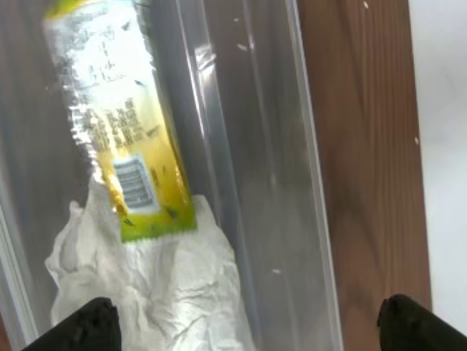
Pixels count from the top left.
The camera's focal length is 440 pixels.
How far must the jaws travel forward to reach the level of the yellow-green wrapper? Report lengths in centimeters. Approx. 12.5 centimeters.
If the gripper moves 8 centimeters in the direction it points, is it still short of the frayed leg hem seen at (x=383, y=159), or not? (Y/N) Frayed leg hem not visible.
